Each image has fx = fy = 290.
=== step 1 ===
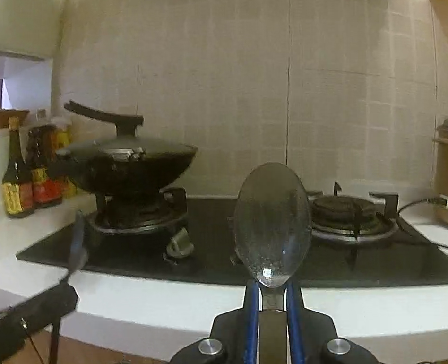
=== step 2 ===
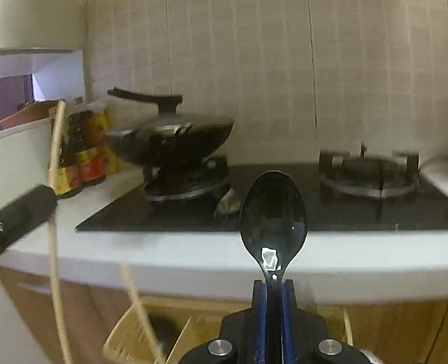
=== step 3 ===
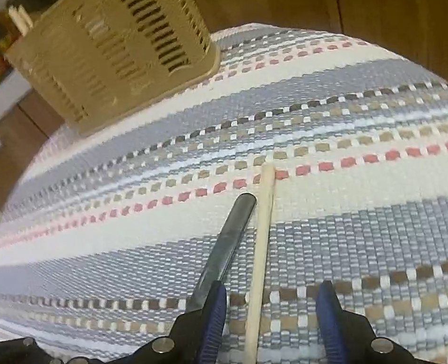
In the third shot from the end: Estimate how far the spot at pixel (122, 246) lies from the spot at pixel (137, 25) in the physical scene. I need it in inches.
28.5 inches
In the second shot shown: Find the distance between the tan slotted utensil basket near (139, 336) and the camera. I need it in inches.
9.2 inches
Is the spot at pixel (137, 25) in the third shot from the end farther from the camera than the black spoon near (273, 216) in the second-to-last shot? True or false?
true
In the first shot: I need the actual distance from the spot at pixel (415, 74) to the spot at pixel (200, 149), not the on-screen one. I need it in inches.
26.7 inches
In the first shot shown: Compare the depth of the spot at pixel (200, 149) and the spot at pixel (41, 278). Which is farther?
the spot at pixel (200, 149)
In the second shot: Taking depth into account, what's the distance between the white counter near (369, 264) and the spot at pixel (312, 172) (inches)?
15.4 inches
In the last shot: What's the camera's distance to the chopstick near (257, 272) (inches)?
5.5 inches
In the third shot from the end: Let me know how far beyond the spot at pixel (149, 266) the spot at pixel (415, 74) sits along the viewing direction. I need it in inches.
11.7 inches
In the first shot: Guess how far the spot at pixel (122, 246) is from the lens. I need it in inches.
18.2 inches
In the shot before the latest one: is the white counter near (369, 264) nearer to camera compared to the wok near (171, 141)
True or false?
true
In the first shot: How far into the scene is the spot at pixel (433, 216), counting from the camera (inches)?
22.1 inches
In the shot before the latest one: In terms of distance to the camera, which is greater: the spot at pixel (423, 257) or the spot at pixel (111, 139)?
the spot at pixel (111, 139)
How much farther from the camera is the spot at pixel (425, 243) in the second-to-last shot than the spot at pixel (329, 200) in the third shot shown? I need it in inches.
6.7 inches
